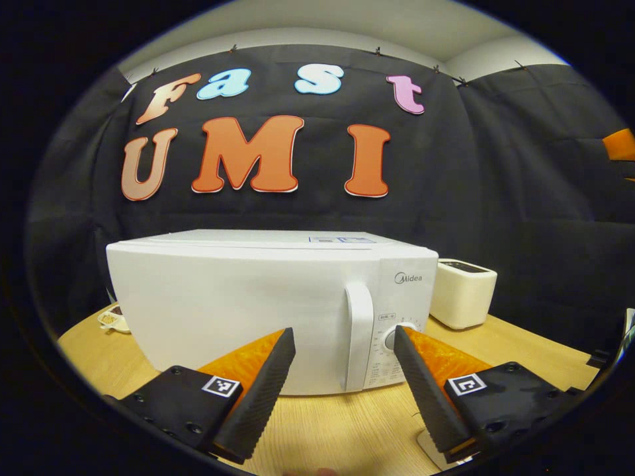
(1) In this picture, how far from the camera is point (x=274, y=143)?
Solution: approximately 62.9 centimetres
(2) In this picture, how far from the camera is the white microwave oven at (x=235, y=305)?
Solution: approximately 17.5 centimetres
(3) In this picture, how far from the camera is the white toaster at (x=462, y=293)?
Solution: approximately 35.7 centimetres
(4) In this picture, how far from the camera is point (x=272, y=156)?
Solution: approximately 63.3 centimetres
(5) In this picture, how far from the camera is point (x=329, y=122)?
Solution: approximately 64.9 centimetres
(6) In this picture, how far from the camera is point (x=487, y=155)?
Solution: approximately 70.7 centimetres
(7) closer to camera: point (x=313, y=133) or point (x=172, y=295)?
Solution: point (x=172, y=295)
